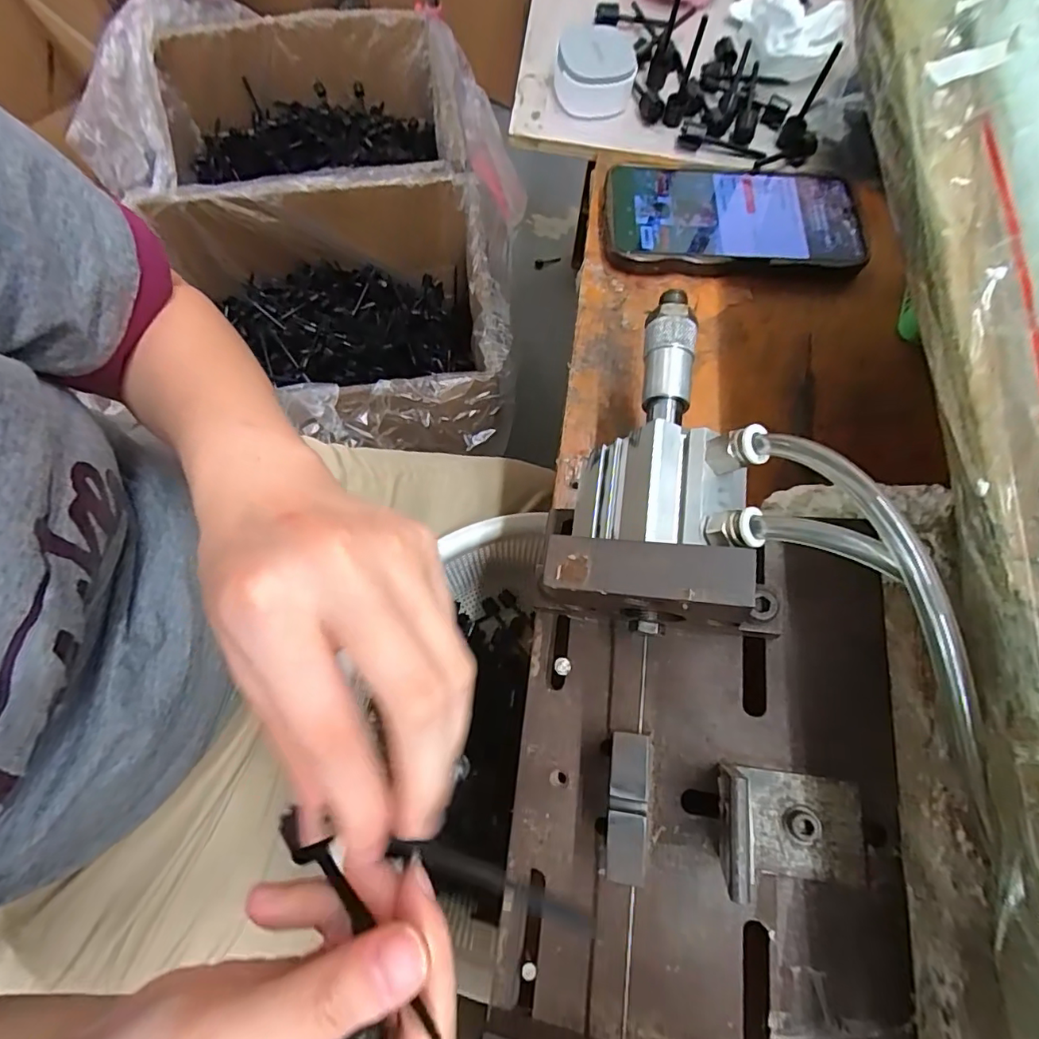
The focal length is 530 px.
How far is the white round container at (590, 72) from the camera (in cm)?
37.7
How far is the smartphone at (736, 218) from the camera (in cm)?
34.2
